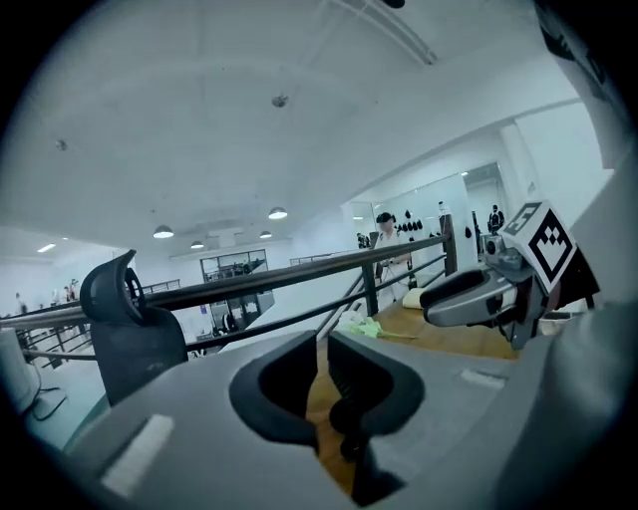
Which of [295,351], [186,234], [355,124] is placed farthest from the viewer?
[186,234]

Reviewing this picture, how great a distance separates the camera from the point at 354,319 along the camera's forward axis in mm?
481

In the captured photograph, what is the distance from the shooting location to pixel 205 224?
14.615 feet

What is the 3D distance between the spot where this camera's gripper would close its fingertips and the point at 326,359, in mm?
402

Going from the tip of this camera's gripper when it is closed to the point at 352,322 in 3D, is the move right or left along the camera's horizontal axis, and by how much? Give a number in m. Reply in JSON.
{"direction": "right", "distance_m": 0.096}

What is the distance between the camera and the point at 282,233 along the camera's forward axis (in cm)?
557.7

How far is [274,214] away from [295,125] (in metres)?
2.131

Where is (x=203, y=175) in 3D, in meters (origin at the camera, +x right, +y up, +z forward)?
(-2.664, 1.848, 2.652)

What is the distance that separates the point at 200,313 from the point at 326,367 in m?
6.478

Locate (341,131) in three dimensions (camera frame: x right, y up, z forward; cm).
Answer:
(42.5, 263.1, 260.4)

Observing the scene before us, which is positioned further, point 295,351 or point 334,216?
point 334,216

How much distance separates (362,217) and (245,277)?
4398 millimetres

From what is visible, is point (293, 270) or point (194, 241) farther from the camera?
point (194, 241)

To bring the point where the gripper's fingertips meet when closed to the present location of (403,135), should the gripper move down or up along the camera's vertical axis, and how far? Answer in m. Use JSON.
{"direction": "up", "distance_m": 1.892}

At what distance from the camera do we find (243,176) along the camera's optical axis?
318.6cm

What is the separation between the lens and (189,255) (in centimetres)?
464.6

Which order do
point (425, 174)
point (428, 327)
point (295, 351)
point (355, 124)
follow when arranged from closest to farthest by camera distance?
point (295, 351) < point (428, 327) < point (355, 124) < point (425, 174)

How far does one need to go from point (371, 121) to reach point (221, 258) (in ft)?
20.273

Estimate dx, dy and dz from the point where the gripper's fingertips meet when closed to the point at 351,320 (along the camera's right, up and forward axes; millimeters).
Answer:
(94, -160, 368)

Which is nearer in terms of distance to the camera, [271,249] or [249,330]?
[249,330]

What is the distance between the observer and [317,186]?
148.49 inches

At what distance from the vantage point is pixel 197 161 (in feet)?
7.365

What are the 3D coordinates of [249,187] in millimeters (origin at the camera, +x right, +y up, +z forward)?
(-1945, 1887, 3653)

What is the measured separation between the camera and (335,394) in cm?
27.2

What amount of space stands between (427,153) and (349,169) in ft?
5.065

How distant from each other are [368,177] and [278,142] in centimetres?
192.7

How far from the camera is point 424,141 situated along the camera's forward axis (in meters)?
1.528
